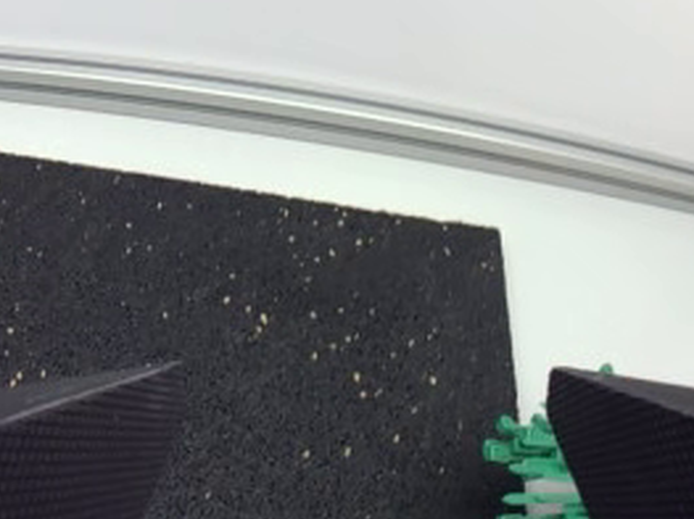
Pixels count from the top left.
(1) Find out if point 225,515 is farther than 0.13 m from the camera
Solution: Yes
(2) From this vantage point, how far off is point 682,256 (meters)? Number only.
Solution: 0.512
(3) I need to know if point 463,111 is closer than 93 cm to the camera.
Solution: Yes
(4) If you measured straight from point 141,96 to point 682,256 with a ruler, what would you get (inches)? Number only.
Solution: 20.7
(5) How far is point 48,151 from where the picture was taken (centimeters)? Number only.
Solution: 46.5
